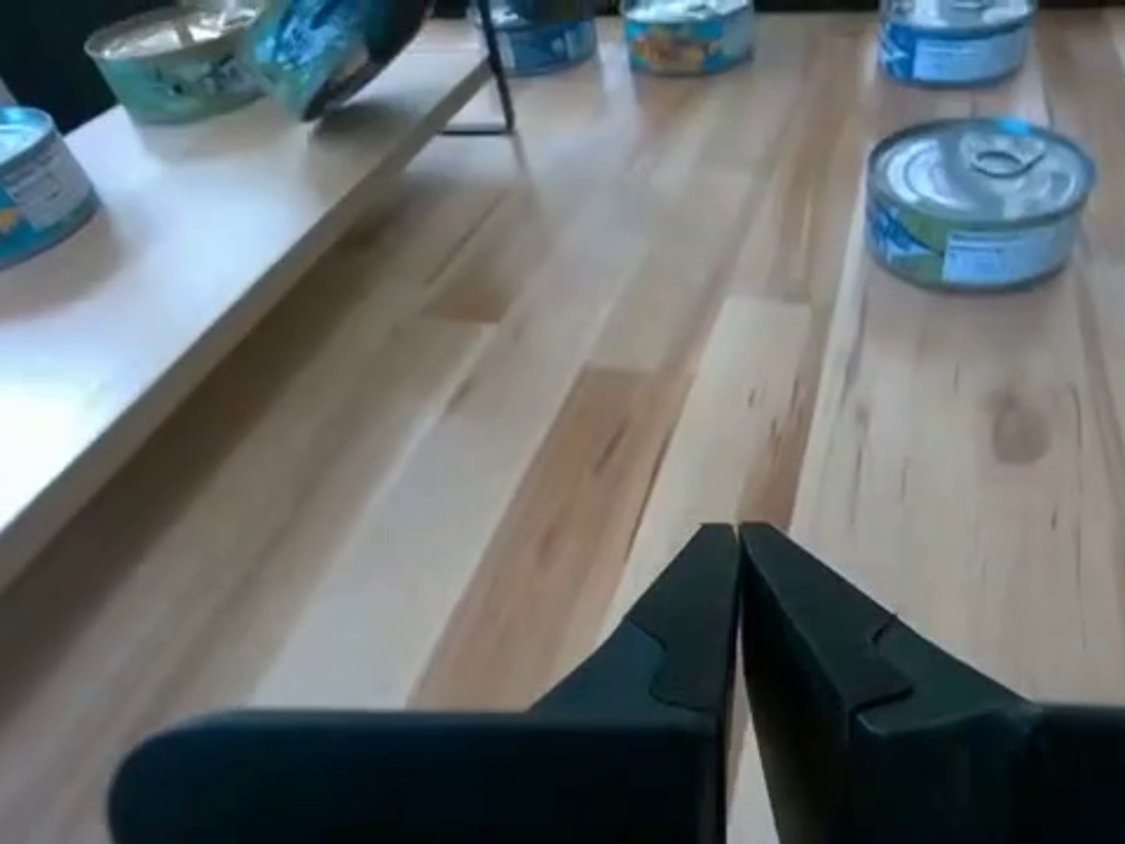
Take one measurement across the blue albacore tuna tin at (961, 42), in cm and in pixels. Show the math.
Real span ≈ 8.1 cm
Opposite edges: (880, 42), (1027, 42)
Apparent span = 1027 − 880 = 147 px
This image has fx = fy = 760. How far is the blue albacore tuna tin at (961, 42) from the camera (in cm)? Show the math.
Depth = focal length × real span / apparent span = 760 × 8.1 / 147 = 41.9 cm
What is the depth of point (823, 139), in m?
0.40
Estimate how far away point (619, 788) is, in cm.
3.6
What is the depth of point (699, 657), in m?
0.07
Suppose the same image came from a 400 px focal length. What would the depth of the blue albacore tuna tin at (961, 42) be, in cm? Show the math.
Depth = focal length × real span / apparent span = 400 × 8.1 / 147 = 22.0 cm
